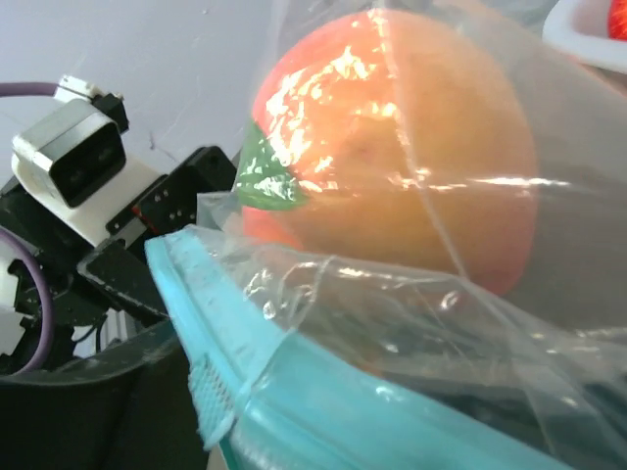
Question: Give the depth of the point at column 88, row 153 relative to the camera.
Answer: 18.1 cm

Question: What's the depth to the point at column 546, row 40?
Answer: 20.0 cm

Question: Does the point at column 202, row 119 or the point at column 147, row 351 sit farther from the camera?
Answer: The point at column 202, row 119

Question: Of the two, the point at column 80, row 65 and the point at column 110, row 248, which is closest to the camera?
Answer: The point at column 110, row 248

